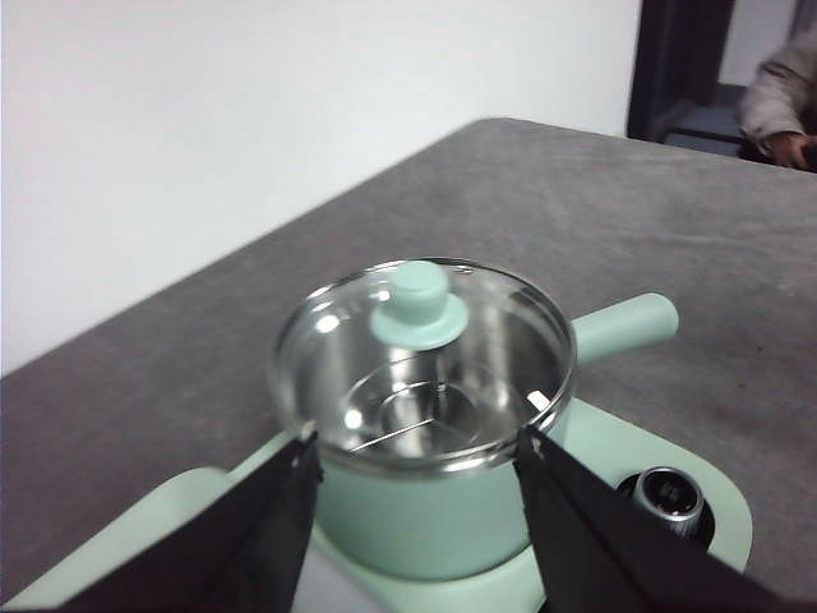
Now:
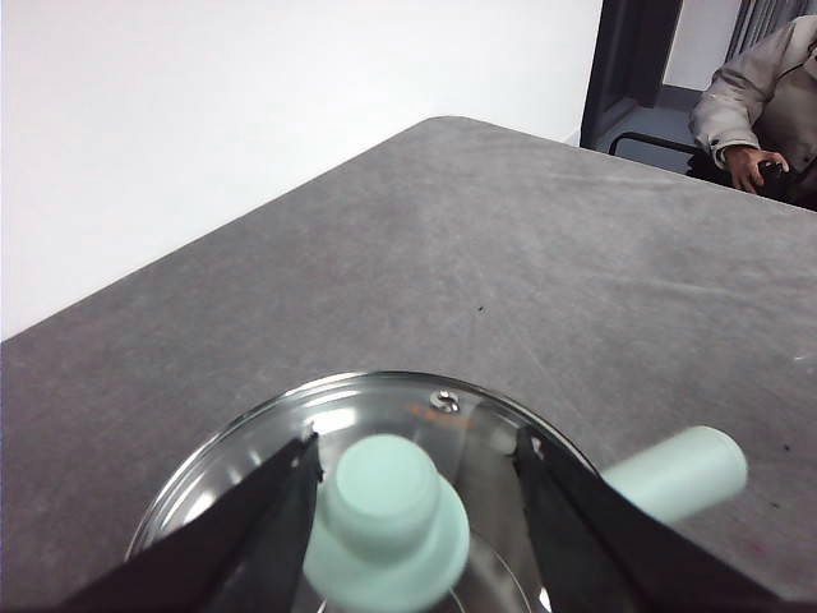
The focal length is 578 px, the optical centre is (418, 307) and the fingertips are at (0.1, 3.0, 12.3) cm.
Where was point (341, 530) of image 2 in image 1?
[392, 306]
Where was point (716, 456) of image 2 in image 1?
[655, 311]
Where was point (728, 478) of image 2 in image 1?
[663, 326]
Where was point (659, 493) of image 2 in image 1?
[604, 334]
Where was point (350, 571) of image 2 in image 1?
[398, 329]
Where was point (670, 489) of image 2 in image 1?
[614, 331]
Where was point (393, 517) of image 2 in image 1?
[421, 294]
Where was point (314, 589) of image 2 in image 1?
[378, 338]
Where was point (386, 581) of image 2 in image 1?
[418, 332]
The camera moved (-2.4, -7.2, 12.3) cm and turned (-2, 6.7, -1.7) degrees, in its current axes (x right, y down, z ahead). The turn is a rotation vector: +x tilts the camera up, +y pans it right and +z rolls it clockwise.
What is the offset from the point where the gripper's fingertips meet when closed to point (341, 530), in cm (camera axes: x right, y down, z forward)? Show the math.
Match in image 1: (392, 306)
Lens distortion: small
With the camera's turn undone = (392, 306) rotated by (2, -6.7, 1.7) degrees = (324, 284)
Parallax in y = 284 - 530 = -246 px
Pixels from centre = 284 - 307 = -23 px
Depth = (focal length · move down - pixels from centre · move ahead) / parallax = (578 · (-7.2) - (-23) · 12.3) / (-246) = (-4161.6 - (-282.9)) / (-246) = -3878.7 / (-246) = 15.8 cm
Right of the camera = (x - centre x) · depth / focal length = (341 - 418) · 15.8 / 578 = -2.1 cm
Down from the camera = (y - centre y) · depth / focal length = (530 - 307) · 15.8 / 578 = 6.1 cm
Offset = (right, down, depth) - fingertips = (-2.1, 6.1, 15.8) - (0.1, 3.0, 12.3) = (-2.2, 3.1, 3.5) cm
Is that point where the fingertips would close? no
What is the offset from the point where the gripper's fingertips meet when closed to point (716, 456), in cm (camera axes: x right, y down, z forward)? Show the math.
Match in image 1: (655, 311)
Lens distortion: small
With the camera's turn undone = (655, 311) rotated by (2, -6.7, 1.7) degrees = (579, 297)
Parallax in y = 297 - 456 = -159 px
Pixels from centre = 297 - 307 = -10 px
Depth = (focal length · move down - pixels from centre · move ahead) / parallax = (578 · (-7.2) - (-10) · 12.3) / (-159) = (-4161.6 - (-123)) / (-159) = -4038.6 / (-159) = 25.4 cm
Right of the camera = (x - centre x) · depth / focal length = (716 - 418) · 25.4 / 578 = 13.1 cm
Down from the camera = (y - centre y) · depth / focal length = (456 - 307) · 25.4 / 578 = 6.5 cm
Offset = (right, down, depth) - fingertips = (13.1, 6.5, 25.4) - (0.1, 3.0, 12.3) = (13.0, 3.5, 13.1) cm
Is that point where the fingertips would close? no
